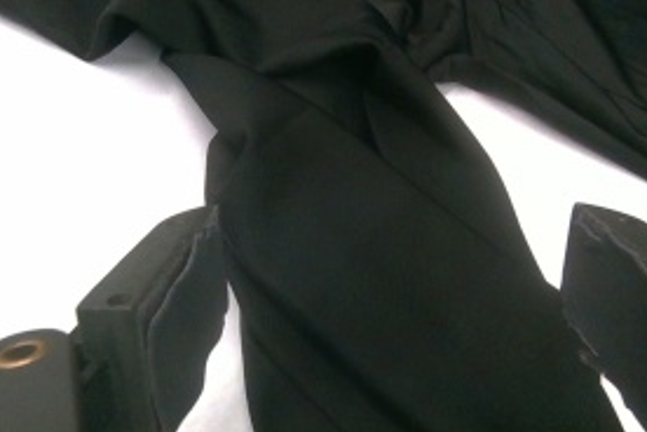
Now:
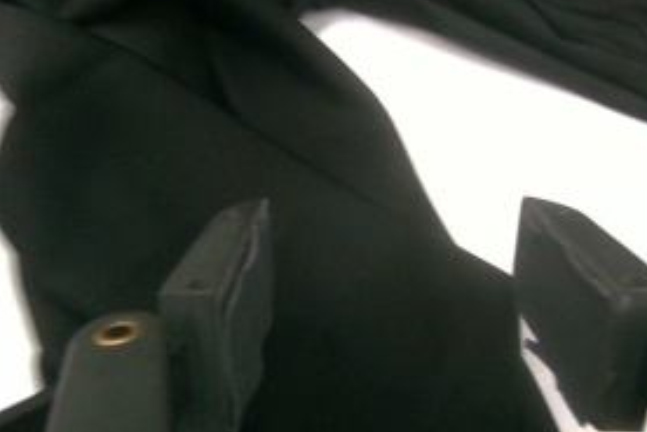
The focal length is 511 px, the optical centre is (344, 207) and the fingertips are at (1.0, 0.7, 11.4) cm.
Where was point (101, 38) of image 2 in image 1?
[293, 93]
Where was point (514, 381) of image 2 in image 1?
[586, 398]
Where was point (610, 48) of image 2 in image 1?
out of view
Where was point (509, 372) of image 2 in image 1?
[578, 388]
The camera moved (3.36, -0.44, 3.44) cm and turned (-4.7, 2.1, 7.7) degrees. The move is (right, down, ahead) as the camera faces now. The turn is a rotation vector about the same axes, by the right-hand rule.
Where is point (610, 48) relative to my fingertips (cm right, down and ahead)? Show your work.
Match in image 1: out of view, so can't triangulate
Depth ~ 18.1 cm
Right of the camera = (x - centre x) * depth / focal length = (610 - 344) * 18.1 / 511 = 9.4 cm
Down from the camera = (y - centre y) * depth / focal length = (48 - 207) * 18.1 / 511 = -5.6 cm
From the fingertips = (right, down, depth) - fingertips = (9.4, -5.6, 18.1) - (1.0, 0.7, 11.4) = (8.4, -6.3, 6.7) cm
Between the fingers? no
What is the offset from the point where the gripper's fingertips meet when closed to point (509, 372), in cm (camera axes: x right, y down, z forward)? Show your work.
Match in image 1: (578, 388)
Lens distortion: small
Without the rotation = (578, 388) rotated by (4.7, -2.1, -7.7) degrees = (569, 310)
Disparity in y = 310 - 372 = -62 px
Pixels from centre = 310 - 207 = 103 px
Depth = (focal length * move down - pixels from centre * move ahead) / disparity = (511 * (-0.44) - 103 * 3.44) / (-62) = (-224.84 - 354.32) / (-62) = -579.16 / (-62) = 9.3 cm
Right of the camera = (x - centre x) * depth / focal length = (509 - 344) * 9.3 / 511 = 3.0 cm
Down from the camera = (y - centre y) * depth / focal length = (372 - 207) * 9.3 / 511 = 3.0 cm
From the fingertips = (right, down, depth) - fingertips = (3.0, 3.0, 9.3) - (1.0, 0.7, 11.4) = (2.0, 2.3, -2.1) cm
Between the fingers? maybe
